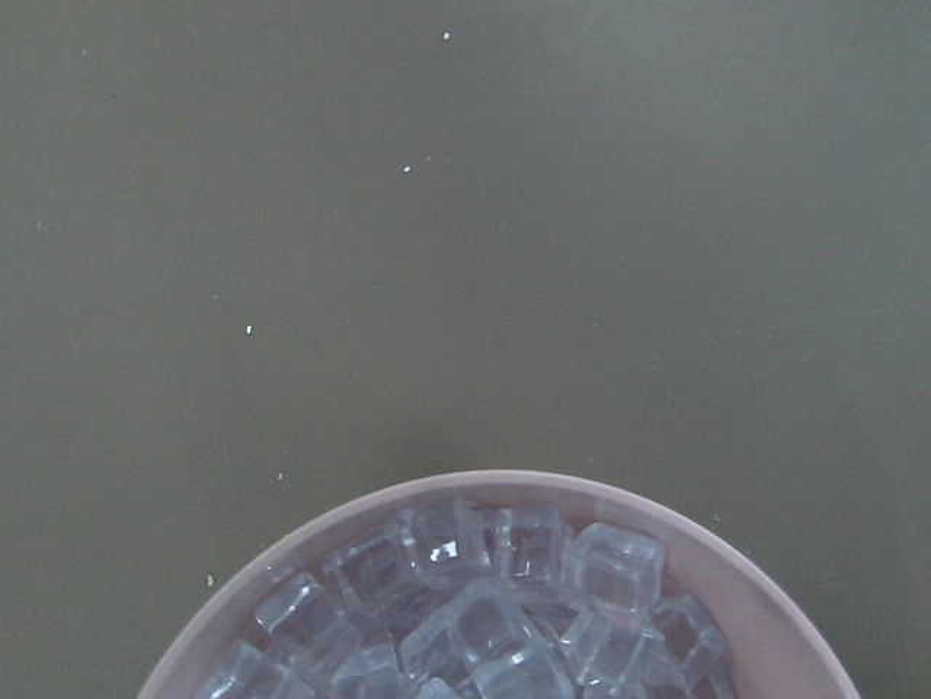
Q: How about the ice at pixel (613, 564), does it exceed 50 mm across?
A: No.
